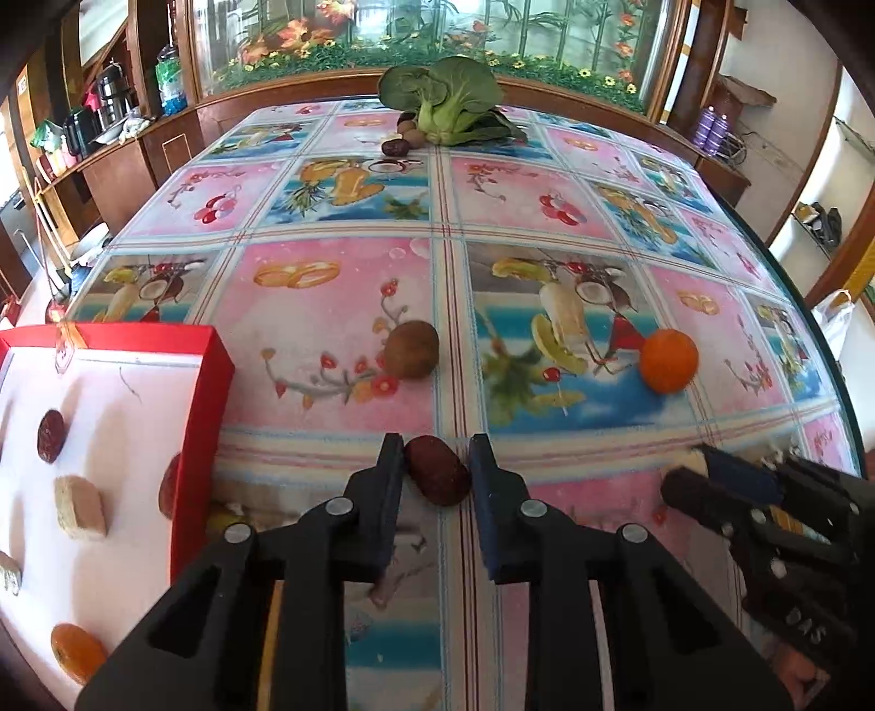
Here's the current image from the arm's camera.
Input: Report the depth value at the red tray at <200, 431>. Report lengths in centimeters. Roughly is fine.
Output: around 10 cm
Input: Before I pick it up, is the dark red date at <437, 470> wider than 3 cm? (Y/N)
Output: N
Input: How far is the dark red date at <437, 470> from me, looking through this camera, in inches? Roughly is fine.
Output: around 4 in
